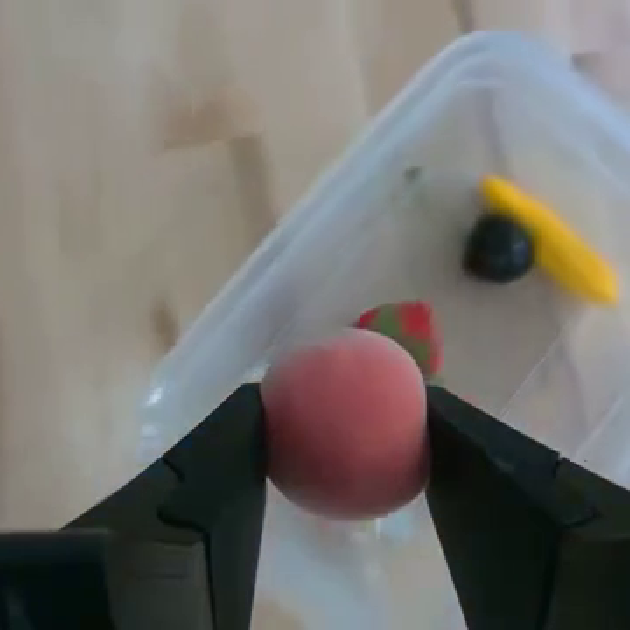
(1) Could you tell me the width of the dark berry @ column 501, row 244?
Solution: 2.3 cm
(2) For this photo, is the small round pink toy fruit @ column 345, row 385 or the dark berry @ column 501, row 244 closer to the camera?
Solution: The small round pink toy fruit
